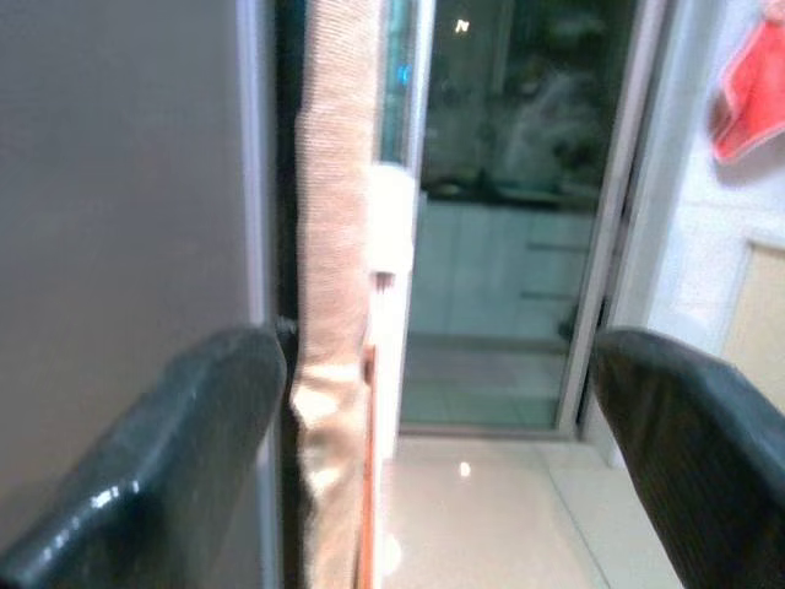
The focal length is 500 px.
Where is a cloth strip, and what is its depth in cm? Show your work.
Position in the image: (336, 246)
Endpoints: (300, 292), (370, 295)
Size in the image = sqrt((370 - 300)^2 + (295 - 292)^2) = 70 px
Real size ≈ 3.1 cm
Depth = focal length * real size / size in the image = 500 * 3.1 / 70 = 22.1 cm
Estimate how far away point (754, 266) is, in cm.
122.8
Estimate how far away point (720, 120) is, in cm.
118.5
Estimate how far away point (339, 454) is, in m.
0.231
